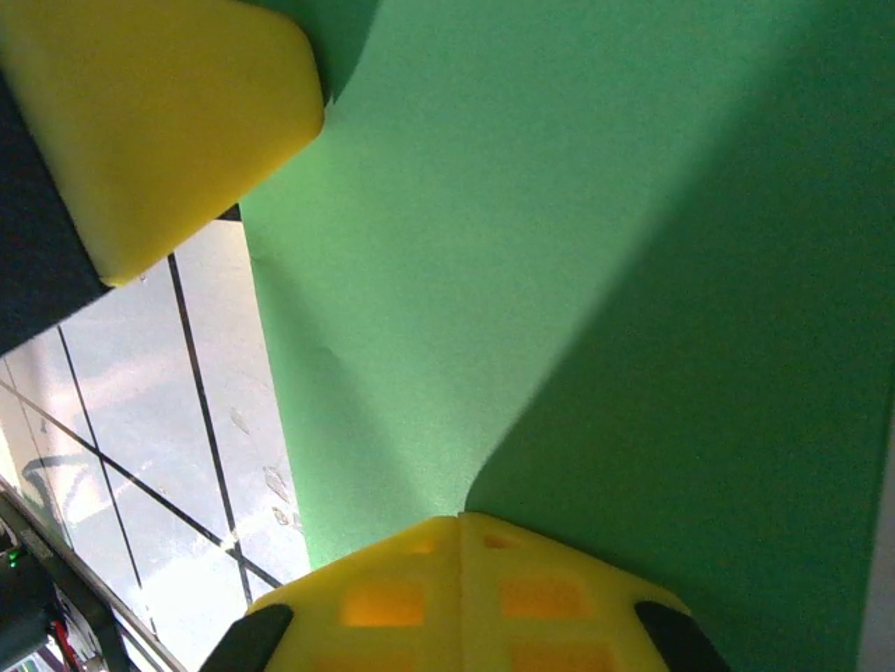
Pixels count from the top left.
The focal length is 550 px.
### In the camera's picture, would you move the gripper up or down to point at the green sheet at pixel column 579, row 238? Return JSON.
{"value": "up"}

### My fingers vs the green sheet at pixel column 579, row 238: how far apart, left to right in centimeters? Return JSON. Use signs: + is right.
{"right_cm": 1.3}

